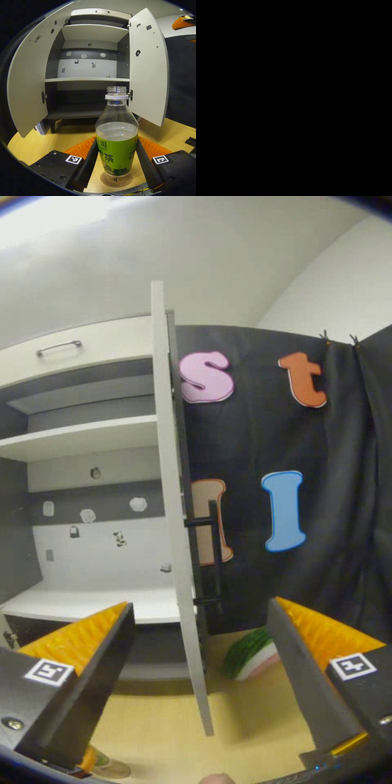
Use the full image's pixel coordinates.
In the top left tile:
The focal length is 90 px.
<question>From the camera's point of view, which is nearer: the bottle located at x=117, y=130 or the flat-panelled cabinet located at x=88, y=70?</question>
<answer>The bottle, I think.</answer>
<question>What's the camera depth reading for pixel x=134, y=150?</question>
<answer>The depth is 98 mm.</answer>
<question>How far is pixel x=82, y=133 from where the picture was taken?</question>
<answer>I'd estimate 441 mm.</answer>
